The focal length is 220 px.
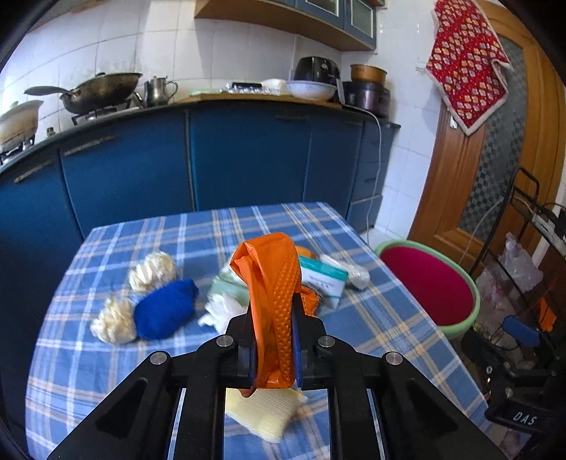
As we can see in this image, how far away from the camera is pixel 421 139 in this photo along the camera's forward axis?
1.008 metres

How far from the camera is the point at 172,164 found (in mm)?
534

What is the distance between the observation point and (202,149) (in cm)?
56.3

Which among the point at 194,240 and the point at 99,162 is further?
the point at 99,162

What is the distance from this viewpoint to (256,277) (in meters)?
0.101

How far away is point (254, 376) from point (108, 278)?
325 mm

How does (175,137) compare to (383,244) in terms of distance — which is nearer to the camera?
(383,244)

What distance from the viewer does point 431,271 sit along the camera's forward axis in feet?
1.363

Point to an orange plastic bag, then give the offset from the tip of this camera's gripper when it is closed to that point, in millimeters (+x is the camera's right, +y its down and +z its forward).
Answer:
[274,283], offset (-1, -15, -28)

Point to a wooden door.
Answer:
(471, 177)

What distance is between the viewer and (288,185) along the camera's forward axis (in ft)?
2.751

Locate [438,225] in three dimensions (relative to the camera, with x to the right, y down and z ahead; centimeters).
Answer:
(96.8, -9.7, 105.9)

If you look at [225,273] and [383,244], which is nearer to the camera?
[225,273]

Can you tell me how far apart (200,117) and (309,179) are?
1.725 feet

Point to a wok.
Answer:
(103, 92)

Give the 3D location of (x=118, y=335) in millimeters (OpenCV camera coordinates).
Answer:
(-167, 98, 167)

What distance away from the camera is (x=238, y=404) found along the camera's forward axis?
13.9 centimetres

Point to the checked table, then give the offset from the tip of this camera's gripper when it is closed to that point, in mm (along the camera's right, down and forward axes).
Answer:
(117, 354), offset (-181, 92, 41)

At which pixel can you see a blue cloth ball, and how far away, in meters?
(165, 313), 0.204 meters

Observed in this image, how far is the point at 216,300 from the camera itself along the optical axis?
221mm

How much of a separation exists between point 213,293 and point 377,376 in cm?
21.0

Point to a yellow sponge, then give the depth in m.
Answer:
[265,410], 0.134 m

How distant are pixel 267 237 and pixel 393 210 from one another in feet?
4.900
